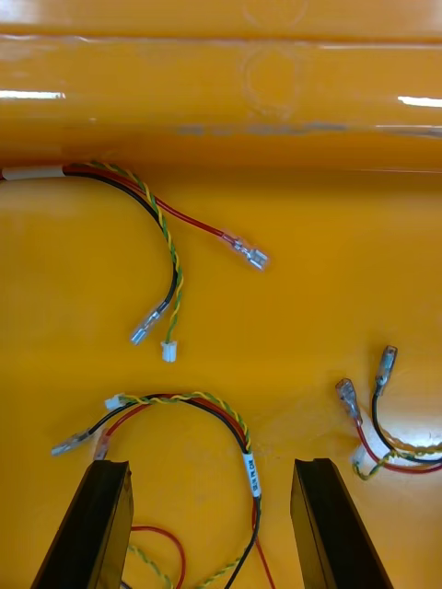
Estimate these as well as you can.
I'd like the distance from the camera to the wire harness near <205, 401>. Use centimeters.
16.3

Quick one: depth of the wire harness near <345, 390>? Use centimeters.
15.6

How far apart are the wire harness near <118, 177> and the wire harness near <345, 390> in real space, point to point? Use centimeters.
12.7

